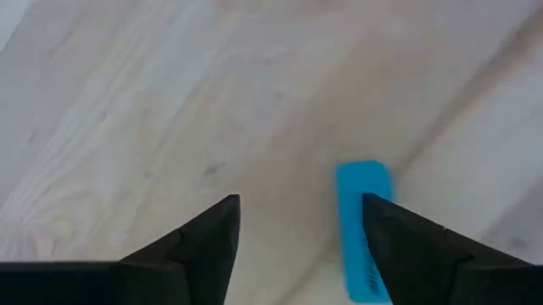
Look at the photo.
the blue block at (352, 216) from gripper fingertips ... 28mm
